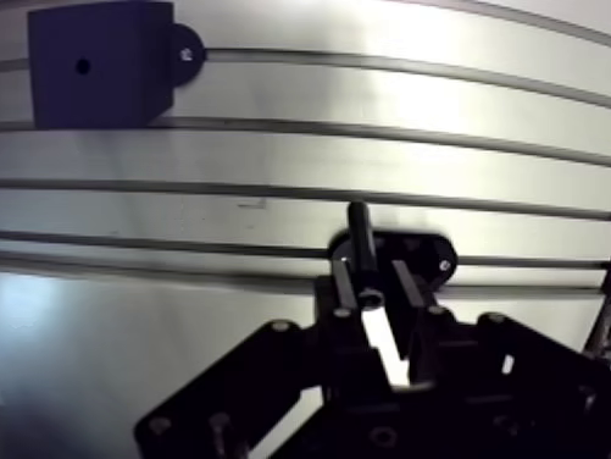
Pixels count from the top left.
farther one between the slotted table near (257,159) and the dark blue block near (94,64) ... the slotted table
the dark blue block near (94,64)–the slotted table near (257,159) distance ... 5.5 inches
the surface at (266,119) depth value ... 12.8 inches
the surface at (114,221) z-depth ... 14.0 inches
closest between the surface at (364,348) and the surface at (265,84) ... the surface at (364,348)
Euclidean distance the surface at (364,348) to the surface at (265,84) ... 9.4 inches
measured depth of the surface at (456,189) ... 13.7 inches
